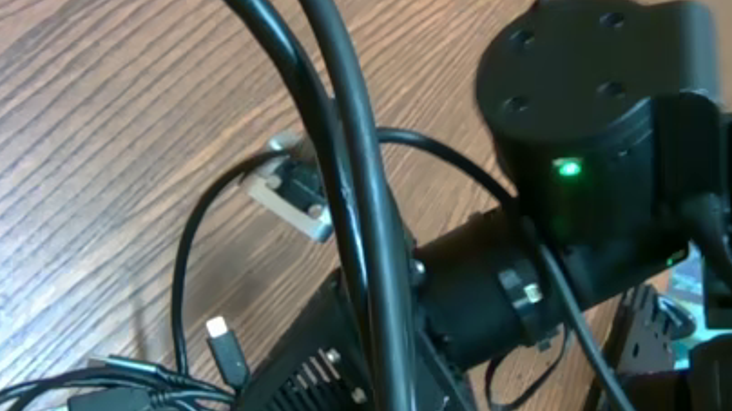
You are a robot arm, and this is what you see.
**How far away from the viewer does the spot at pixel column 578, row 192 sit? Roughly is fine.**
18 centimeters

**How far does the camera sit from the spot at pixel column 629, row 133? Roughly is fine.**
16 centimeters

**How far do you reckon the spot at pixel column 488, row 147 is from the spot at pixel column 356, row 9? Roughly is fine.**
17 centimeters

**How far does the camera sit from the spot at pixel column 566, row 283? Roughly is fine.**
22 centimeters

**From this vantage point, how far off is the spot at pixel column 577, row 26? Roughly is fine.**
18 centimeters

